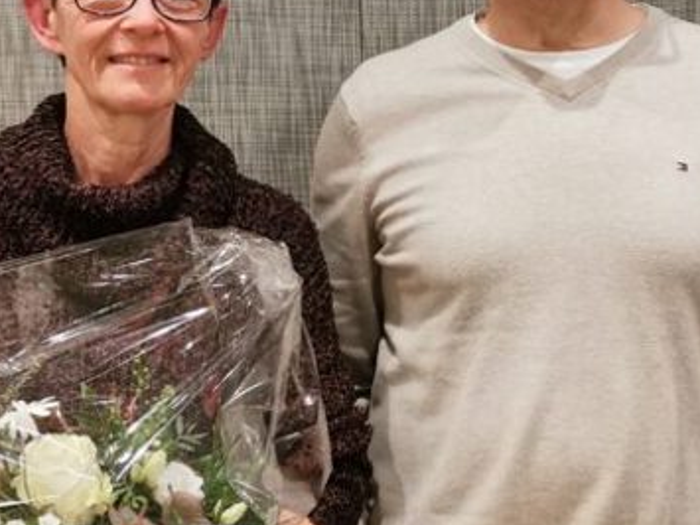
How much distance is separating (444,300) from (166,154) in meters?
0.38

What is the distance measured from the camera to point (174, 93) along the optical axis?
1696 mm

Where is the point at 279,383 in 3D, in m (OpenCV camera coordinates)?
(-0.08, 0.13, 1.62)

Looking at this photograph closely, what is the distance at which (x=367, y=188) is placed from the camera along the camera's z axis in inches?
75.0

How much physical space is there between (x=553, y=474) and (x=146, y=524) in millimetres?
537

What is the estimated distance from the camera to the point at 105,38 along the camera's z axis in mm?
1657

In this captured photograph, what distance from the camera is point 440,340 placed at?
5.99ft

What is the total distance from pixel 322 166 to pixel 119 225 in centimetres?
37

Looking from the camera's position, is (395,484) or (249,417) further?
(395,484)

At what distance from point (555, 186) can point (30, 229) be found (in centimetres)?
62

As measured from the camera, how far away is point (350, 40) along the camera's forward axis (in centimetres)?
221

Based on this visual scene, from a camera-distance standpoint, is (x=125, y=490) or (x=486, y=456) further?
(x=486, y=456)

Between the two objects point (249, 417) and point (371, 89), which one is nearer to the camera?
point (249, 417)

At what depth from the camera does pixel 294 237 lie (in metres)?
1.77

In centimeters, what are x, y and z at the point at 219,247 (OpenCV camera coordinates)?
(-14, -2, 166)

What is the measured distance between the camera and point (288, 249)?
1.75 meters

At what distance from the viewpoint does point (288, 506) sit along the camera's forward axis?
166cm

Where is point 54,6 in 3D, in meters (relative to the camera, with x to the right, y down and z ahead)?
(-0.34, -0.29, 1.71)

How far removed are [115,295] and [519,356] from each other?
0.49 m

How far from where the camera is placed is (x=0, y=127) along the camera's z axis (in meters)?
2.24

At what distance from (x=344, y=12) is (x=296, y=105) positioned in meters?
0.16
